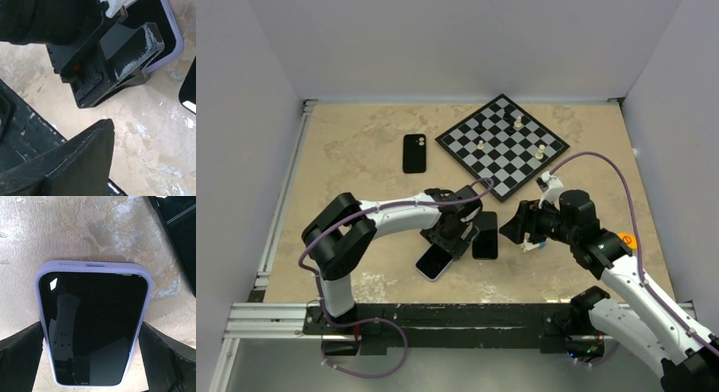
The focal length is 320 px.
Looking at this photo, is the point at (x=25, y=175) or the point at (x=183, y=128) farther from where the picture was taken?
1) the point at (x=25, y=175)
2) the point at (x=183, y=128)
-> 2
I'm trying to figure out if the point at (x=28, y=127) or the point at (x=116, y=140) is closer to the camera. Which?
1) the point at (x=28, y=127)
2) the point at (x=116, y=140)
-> 2
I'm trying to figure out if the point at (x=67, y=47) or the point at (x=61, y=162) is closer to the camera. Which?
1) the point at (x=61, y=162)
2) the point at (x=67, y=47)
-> 1
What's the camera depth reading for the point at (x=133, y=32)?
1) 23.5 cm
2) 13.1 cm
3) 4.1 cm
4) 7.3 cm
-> 1
